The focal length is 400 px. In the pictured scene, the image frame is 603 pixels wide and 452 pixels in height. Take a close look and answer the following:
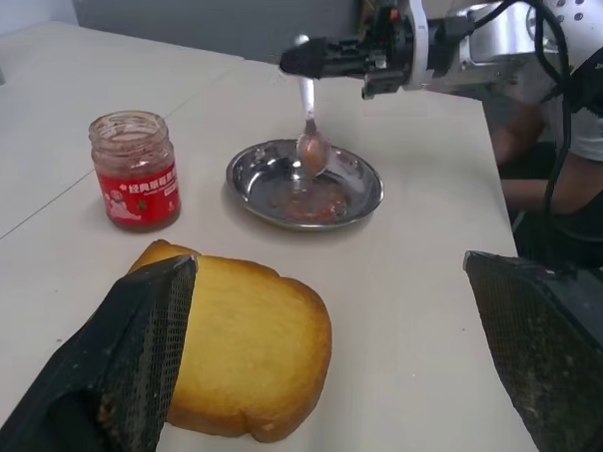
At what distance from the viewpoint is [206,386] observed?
199mm

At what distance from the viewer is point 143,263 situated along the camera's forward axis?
0.857ft

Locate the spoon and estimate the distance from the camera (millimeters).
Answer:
(309, 139), 381 millimeters

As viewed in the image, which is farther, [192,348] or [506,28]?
[506,28]

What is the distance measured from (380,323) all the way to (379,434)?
7.4 cm

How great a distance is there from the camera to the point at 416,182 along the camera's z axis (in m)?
0.411

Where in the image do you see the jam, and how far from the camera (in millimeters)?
(314,206), 357 millimeters

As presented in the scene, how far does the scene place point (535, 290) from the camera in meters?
0.071

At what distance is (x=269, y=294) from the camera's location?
0.248 m

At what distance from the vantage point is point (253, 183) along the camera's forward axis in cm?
37.1

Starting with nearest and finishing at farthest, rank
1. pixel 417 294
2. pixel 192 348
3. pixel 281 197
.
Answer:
1. pixel 192 348
2. pixel 417 294
3. pixel 281 197

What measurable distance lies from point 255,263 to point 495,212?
248 millimetres

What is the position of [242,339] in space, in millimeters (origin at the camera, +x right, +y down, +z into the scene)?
(-33, 64, 222)

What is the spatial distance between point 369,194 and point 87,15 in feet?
2.821

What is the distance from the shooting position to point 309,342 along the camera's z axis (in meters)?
0.226

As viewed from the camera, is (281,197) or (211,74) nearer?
(281,197)

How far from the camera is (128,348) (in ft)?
0.202

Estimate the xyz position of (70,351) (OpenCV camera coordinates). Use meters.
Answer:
(-0.035, 0.019, 0.060)

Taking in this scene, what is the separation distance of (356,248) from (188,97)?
347mm
